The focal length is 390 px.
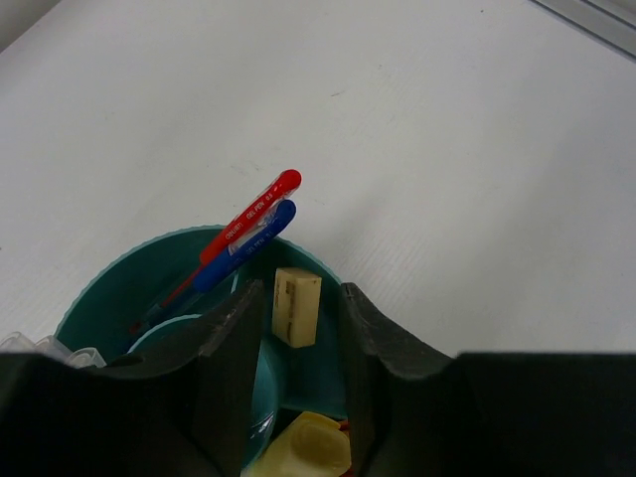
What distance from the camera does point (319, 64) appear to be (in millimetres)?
310

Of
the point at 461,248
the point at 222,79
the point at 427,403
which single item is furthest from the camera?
the point at 222,79

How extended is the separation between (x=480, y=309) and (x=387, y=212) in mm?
93

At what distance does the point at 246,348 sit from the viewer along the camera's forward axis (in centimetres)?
11.7

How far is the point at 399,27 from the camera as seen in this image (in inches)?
12.61

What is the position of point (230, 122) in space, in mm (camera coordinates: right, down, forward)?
(-64, -93, 295)

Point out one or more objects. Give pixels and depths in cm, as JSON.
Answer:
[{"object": "yellow highlighter", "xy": [309, 448], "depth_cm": 12.4}, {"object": "red pen", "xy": [247, 222], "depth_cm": 15.7}, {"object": "beige eraser", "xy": [296, 307], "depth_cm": 14.4}, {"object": "cup", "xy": [119, 282], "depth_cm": 18.3}, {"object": "blue pen", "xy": [244, 252], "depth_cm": 15.9}]

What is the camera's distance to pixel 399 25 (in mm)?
321

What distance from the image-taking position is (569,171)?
0.292m

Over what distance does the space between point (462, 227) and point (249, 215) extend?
7.15 inches

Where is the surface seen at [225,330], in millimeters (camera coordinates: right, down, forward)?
(-22, 21, 95)

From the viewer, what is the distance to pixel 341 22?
12.59 inches

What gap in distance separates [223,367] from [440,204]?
0.232 m

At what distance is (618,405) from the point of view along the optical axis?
0.031 meters

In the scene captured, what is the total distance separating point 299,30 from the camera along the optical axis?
1.040 ft

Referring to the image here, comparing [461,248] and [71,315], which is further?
[461,248]

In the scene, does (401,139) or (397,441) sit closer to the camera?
(397,441)

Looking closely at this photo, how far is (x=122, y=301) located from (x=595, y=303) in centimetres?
30.1
